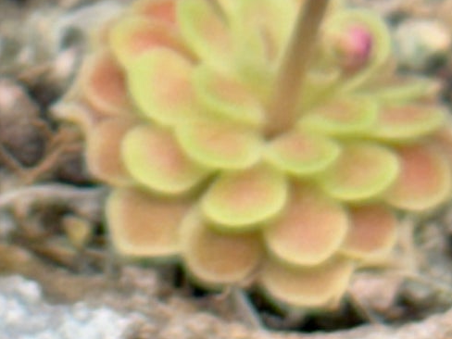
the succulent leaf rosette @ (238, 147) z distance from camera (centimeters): 16.5
